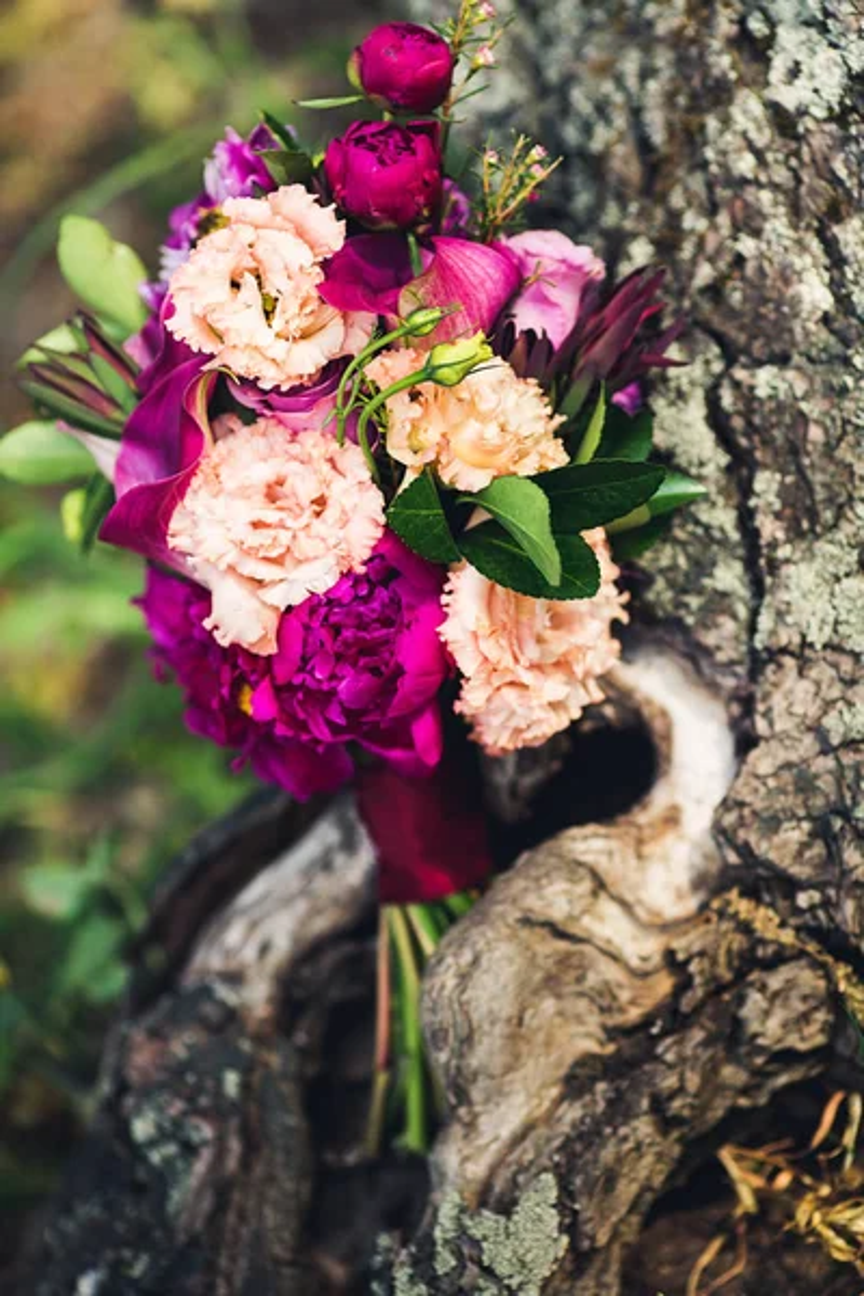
Prompt: Does the peach carnation near (273, 523) fit in 200mm of space side to side? Return a boolean.
Response: True

Prompt: how far is it the peach carnation near (273, 523) to the burgundy calla lily near (437, 284)
Response: ~95mm.

Prompt: What depth does the camera see the peach carnation near (273, 523) at?
Response: ~592mm.

